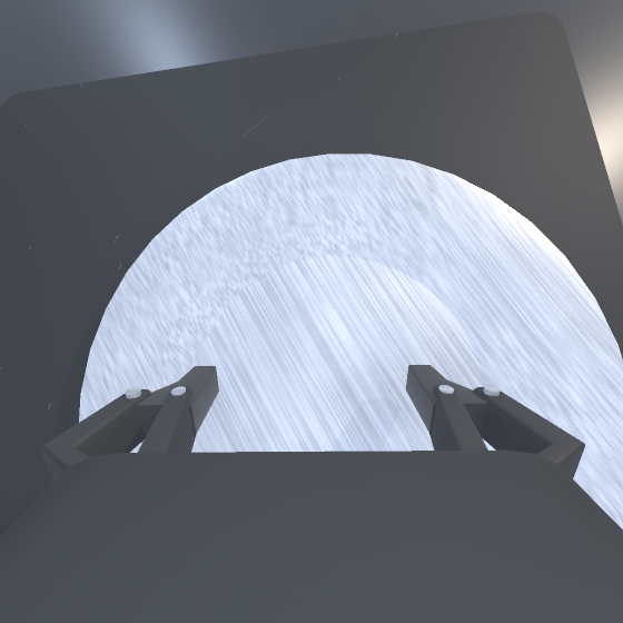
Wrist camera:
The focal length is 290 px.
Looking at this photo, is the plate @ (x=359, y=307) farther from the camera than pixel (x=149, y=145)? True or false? False.
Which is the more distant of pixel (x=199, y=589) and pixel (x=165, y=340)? Pixel (x=165, y=340).
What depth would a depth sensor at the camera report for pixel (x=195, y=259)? 14.2cm.
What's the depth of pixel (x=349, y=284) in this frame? 14.0cm.
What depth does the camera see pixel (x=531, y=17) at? 16.3cm.
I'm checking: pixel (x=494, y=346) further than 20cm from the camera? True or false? False.
